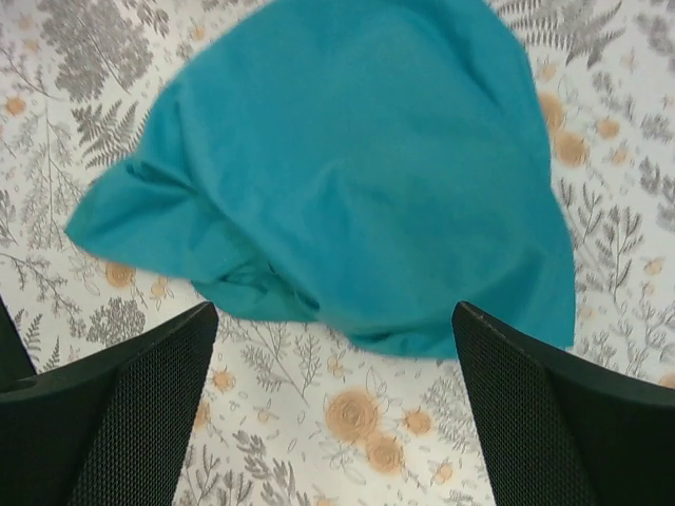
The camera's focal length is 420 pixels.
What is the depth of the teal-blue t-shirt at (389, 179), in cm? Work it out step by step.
Actual size ≈ 39.8 cm
Edges: (96, 179), (551, 179)
Size in pixels = 551 − 96 = 455 px
Depth = focal length × actual size / size in pixels = 420 × 39.8 / 455 = 36.7 cm
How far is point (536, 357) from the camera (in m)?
0.092
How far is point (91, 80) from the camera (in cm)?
41.8
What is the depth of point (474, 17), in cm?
37.9
